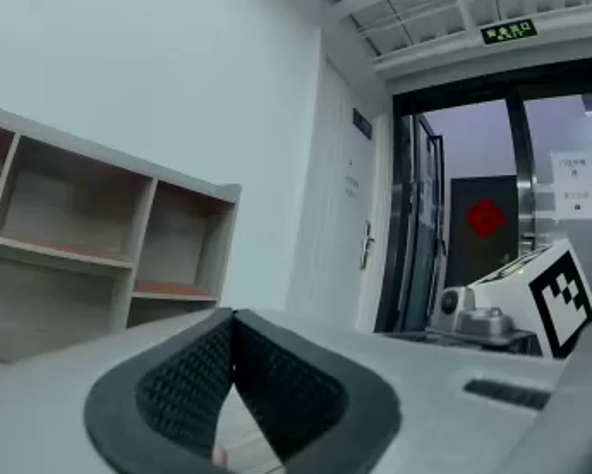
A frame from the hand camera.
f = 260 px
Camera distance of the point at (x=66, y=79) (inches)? Around 15.6 in.
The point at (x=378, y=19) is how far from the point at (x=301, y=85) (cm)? About 119.6 cm, straight-line.
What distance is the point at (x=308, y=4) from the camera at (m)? It's roughly 1.143 m from the lens.
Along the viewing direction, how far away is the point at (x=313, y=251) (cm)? 133.7 cm or so.
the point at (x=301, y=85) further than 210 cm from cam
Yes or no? no
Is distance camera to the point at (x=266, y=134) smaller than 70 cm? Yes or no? no
